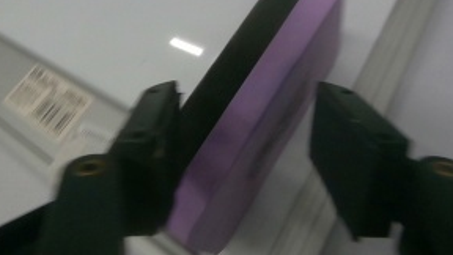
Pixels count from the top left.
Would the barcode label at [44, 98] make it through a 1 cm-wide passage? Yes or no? No
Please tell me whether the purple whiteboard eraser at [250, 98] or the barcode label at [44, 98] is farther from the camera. The barcode label
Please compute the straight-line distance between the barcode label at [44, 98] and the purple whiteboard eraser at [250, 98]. 14.4 cm
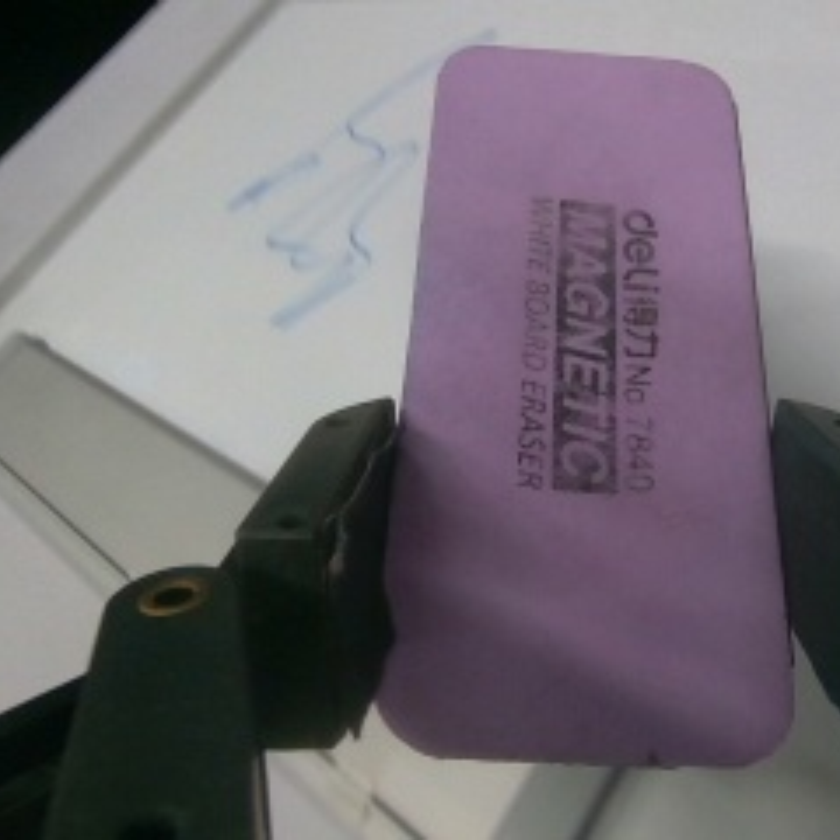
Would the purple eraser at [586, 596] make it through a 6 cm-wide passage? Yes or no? Yes
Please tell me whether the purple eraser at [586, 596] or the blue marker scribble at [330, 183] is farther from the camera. The blue marker scribble
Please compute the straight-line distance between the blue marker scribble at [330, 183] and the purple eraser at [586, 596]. 26.0 cm
